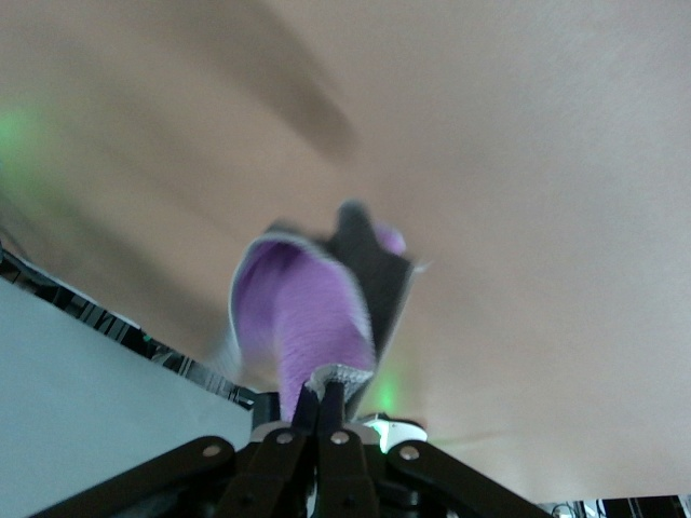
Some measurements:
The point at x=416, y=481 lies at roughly 10 centimeters from the camera.
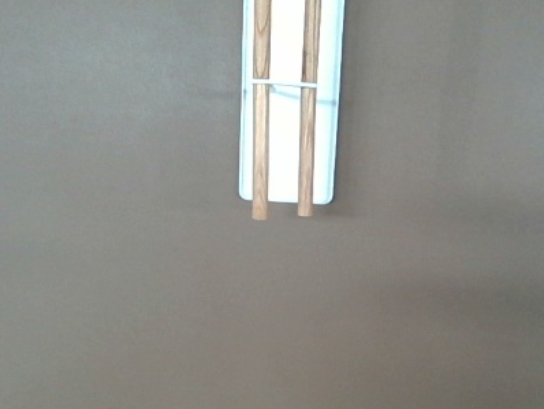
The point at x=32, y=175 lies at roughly 64 centimeters from the camera.
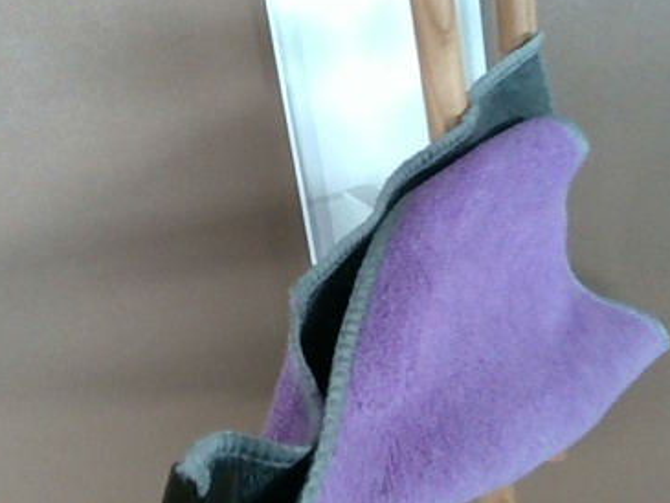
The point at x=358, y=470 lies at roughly 19 centimeters from the camera.
